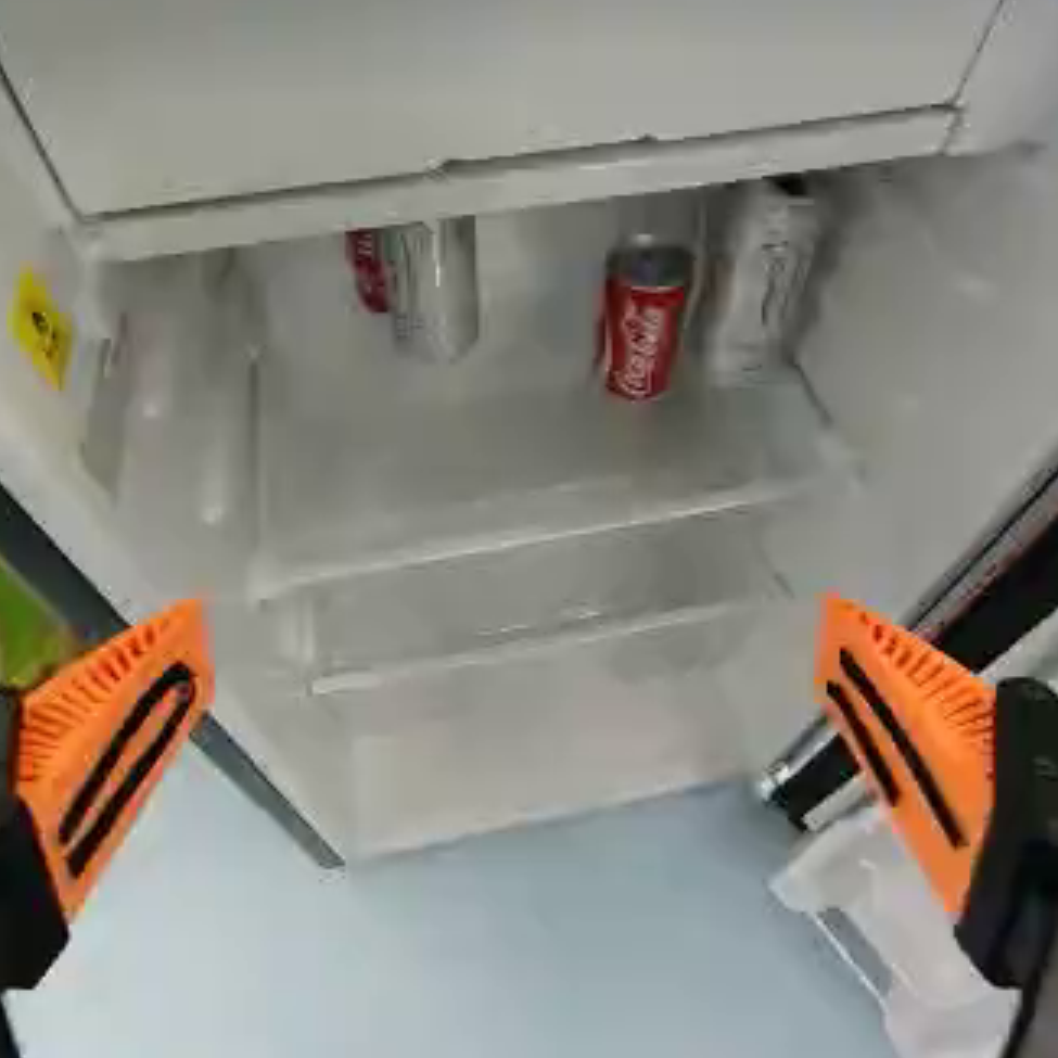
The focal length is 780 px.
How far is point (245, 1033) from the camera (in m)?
0.647
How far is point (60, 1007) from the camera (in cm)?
66.0
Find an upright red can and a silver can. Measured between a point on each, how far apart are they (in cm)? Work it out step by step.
Upright red can: pixel (639, 327), depth ≈ 49.6 cm
Silver can: pixel (760, 281), depth ≈ 47.5 cm
Offset across the image ≈ 7.5 cm
Depth offset = 49.6 - 47.5 = 2.1 cm
Straight-line distance = sqrt(offset across the image^2 + depth offset^2) = sqrt(7.5^2 + 2.1^2) = 7.8 cm
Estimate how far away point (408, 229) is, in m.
0.480
